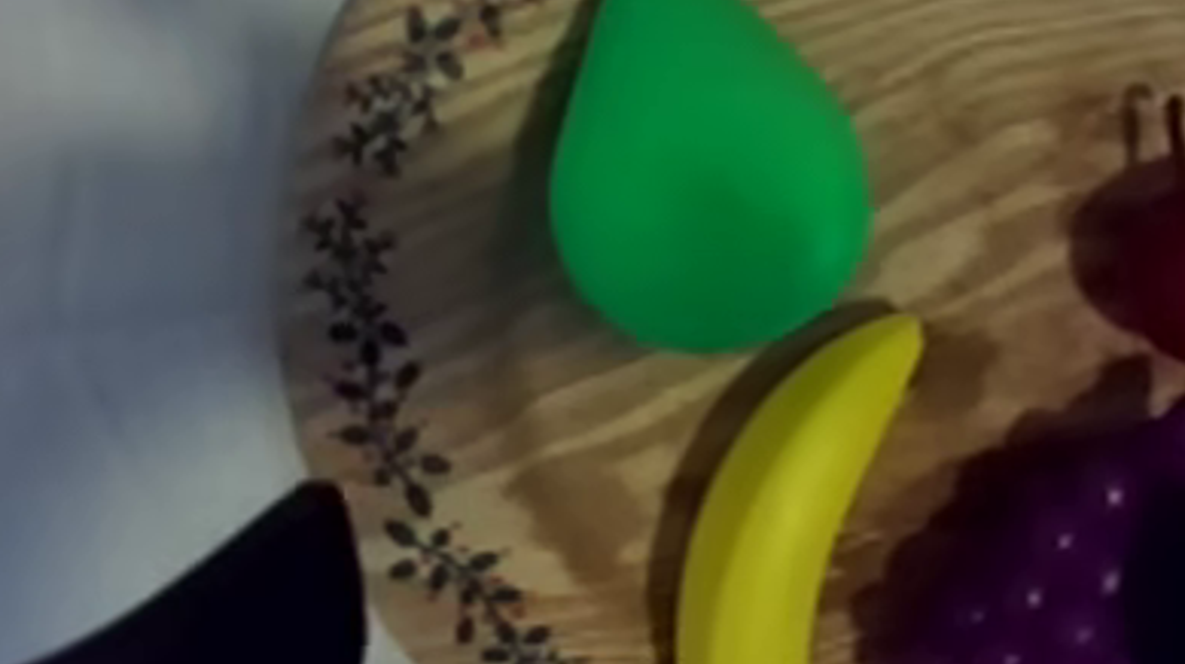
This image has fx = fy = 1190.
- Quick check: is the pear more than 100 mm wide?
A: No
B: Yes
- A
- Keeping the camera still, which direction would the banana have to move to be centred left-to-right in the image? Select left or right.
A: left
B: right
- A
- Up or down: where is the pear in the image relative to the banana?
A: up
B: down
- A
